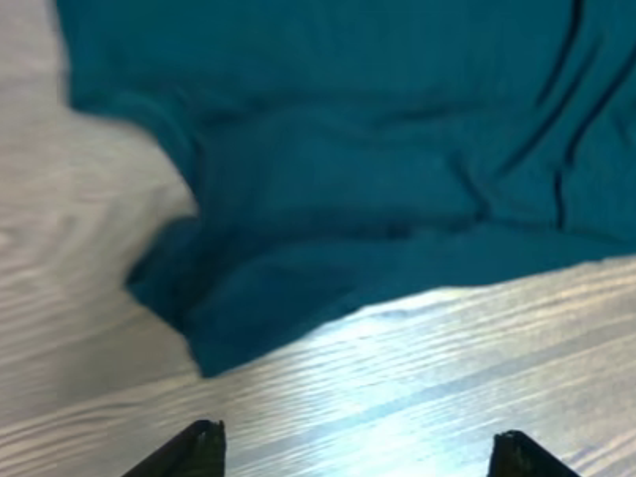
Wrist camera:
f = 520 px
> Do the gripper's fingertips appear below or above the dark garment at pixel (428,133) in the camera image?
below
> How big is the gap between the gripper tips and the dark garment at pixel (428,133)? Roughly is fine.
30 centimeters
